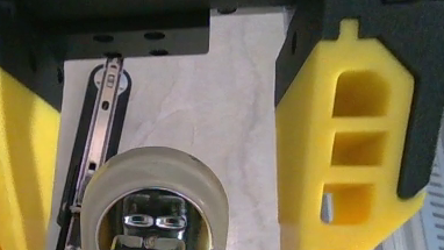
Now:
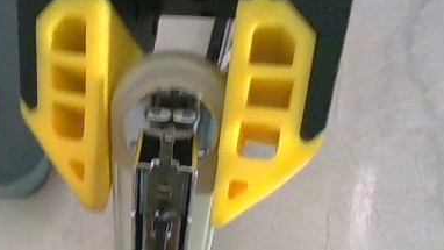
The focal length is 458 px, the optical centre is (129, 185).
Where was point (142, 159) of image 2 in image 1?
moved
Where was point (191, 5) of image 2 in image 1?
moved
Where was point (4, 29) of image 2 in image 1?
out of view
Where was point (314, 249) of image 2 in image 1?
out of view
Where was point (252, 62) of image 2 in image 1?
moved
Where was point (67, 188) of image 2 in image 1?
out of view
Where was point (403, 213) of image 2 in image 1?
out of view
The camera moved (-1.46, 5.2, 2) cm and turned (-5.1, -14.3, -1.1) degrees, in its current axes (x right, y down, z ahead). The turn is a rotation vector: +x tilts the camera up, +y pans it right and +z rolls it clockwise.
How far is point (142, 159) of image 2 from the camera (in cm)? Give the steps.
Match in image 1: it moved, so can't triangulate
Depth by eye ≈ 12.2 cm
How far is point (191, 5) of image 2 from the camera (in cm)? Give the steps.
Match in image 1: it moved, so can't triangulate
Depth by eye ≈ 16.0 cm
